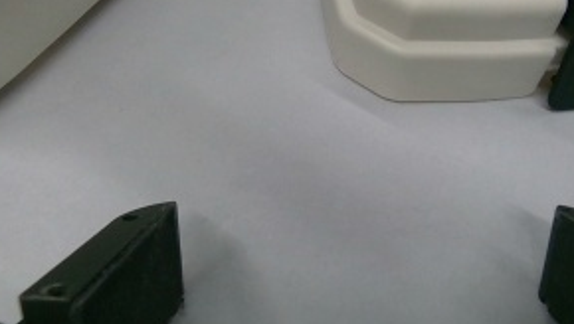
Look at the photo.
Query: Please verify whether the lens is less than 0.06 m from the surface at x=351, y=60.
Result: No
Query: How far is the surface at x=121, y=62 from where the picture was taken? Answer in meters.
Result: Around 0.141 m
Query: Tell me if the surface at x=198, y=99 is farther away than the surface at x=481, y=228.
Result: Yes
